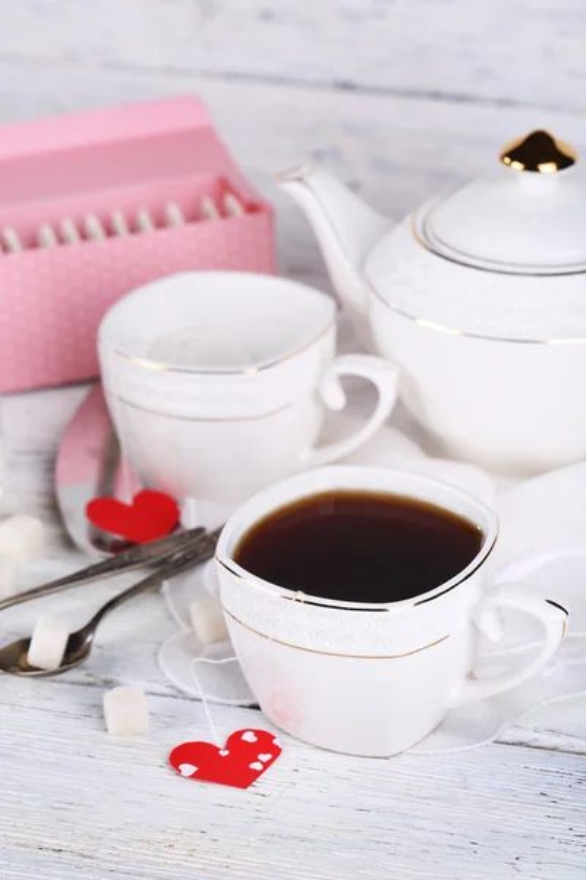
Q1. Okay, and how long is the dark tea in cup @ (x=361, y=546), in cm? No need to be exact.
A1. 8

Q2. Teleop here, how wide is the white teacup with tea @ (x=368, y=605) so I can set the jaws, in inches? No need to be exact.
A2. 4

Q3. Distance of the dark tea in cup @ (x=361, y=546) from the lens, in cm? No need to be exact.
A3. 64

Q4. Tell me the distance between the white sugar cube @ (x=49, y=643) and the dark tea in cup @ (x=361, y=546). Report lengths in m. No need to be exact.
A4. 0.11

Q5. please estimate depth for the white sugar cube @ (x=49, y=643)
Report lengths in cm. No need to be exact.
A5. 66

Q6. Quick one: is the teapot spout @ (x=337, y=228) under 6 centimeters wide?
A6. Yes.

